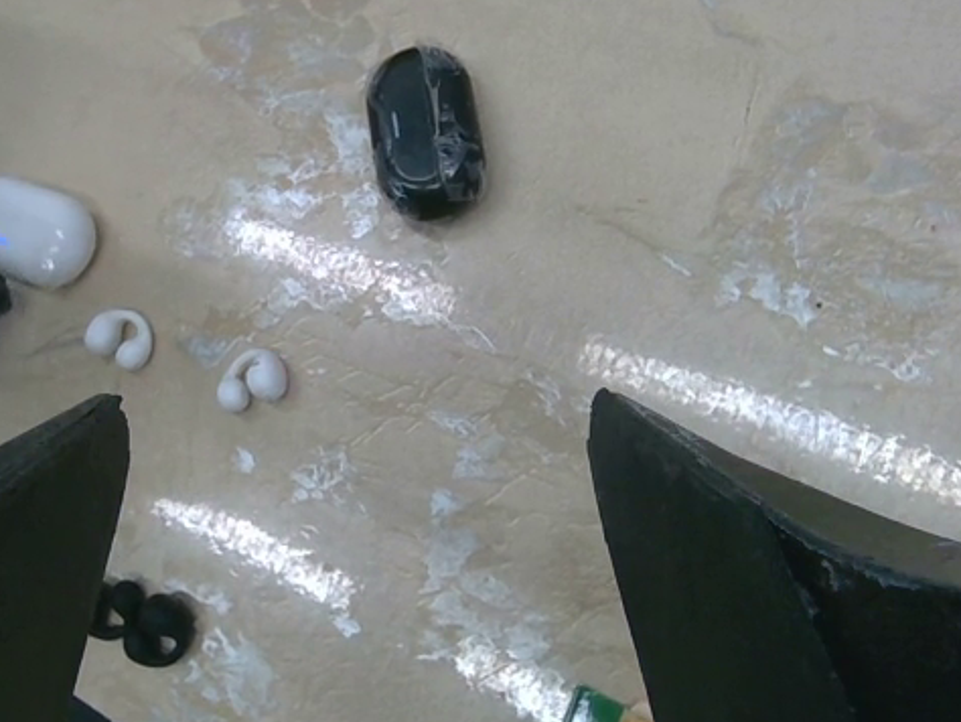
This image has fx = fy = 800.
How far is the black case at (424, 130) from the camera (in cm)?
29.6
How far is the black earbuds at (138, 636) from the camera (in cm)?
28.2
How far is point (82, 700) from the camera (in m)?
0.30
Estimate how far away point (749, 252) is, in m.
0.26
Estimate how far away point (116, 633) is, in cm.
29.6
